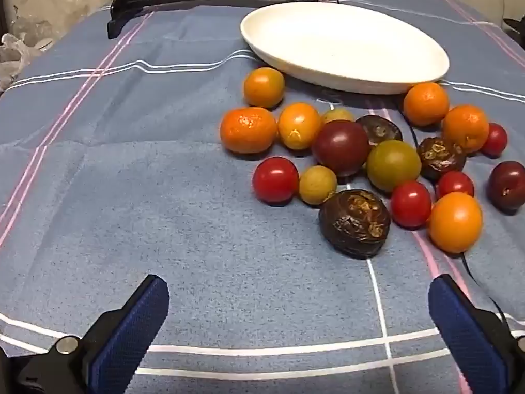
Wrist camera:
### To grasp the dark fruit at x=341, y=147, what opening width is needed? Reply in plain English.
About 3.8 cm, judging by the image.

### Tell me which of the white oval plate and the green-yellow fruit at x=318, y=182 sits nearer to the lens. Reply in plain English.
Should be the green-yellow fruit.

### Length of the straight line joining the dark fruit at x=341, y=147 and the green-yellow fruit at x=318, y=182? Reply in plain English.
It's about 3.1 cm.

